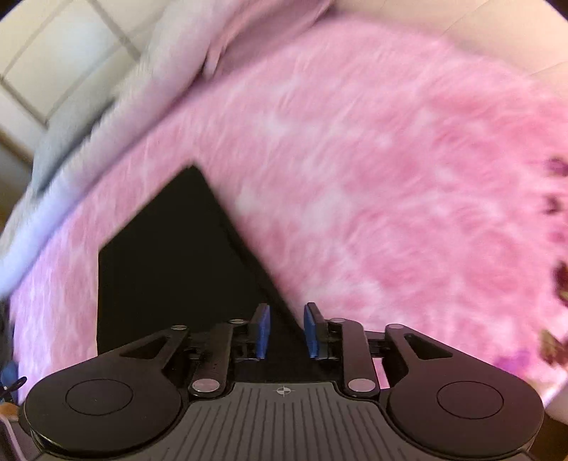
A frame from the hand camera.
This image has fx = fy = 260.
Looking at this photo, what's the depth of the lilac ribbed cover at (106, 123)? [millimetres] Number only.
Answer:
546
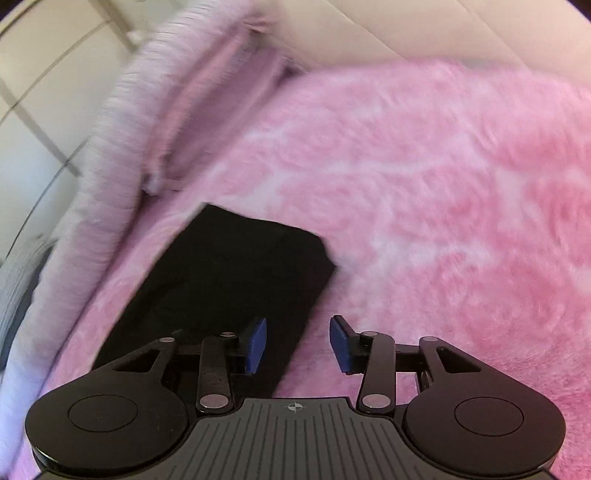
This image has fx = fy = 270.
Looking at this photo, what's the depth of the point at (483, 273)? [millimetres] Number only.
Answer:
166
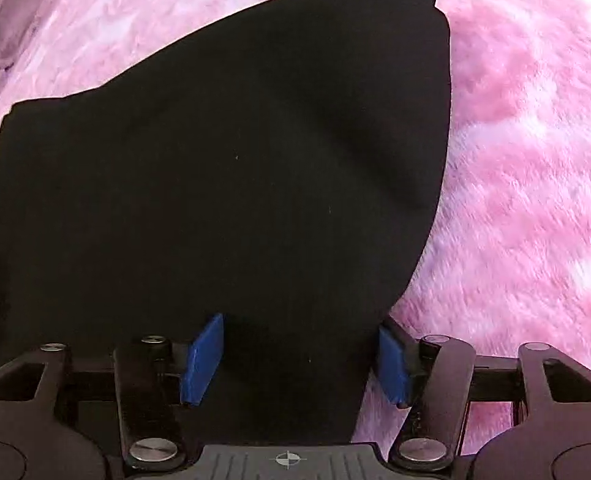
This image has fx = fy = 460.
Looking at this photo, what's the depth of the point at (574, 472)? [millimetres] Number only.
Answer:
49
